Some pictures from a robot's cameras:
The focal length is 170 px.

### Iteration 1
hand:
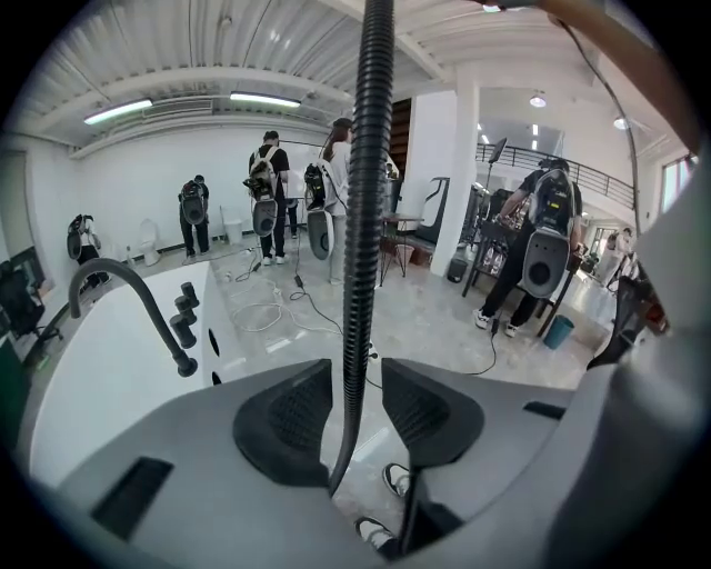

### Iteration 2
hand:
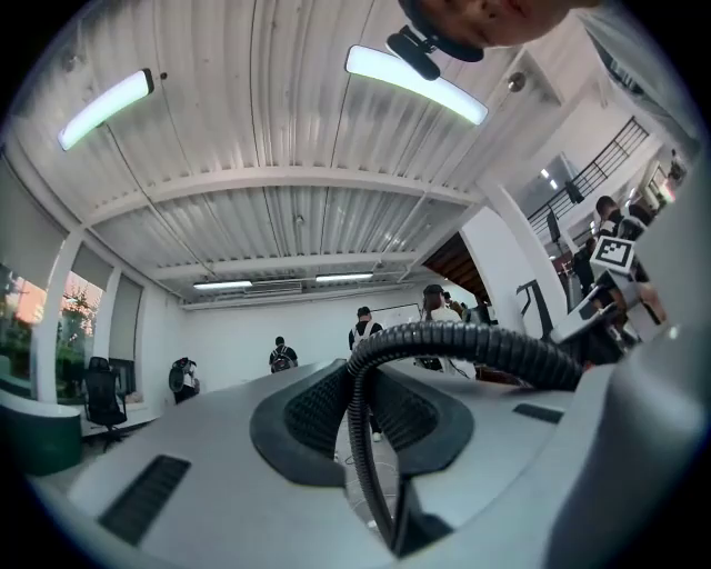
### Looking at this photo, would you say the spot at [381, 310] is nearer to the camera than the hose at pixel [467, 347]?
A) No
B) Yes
A) No

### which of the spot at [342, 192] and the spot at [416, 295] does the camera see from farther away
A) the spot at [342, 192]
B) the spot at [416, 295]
B) the spot at [416, 295]

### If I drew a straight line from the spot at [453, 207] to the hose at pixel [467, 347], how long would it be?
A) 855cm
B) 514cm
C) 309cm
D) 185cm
C) 309cm

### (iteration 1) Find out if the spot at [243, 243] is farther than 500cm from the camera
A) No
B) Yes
A) No

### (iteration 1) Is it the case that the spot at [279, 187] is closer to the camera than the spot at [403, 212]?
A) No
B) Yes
B) Yes

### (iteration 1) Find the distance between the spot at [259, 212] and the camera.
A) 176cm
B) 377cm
A) 176cm

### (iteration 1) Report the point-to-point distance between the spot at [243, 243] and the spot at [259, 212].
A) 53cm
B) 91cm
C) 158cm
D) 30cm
C) 158cm

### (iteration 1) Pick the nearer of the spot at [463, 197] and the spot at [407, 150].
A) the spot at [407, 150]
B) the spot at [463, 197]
B) the spot at [463, 197]

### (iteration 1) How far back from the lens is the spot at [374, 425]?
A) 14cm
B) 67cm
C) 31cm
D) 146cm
B) 67cm

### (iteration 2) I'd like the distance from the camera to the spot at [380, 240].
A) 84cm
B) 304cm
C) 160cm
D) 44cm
B) 304cm

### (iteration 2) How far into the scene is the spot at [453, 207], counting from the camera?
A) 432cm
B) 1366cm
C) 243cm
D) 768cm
C) 243cm

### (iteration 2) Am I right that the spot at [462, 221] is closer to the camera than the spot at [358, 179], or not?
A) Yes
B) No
B) No

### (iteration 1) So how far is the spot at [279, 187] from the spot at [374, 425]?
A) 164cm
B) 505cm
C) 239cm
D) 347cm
C) 239cm

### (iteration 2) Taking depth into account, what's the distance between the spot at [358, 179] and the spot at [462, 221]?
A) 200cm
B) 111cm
A) 200cm

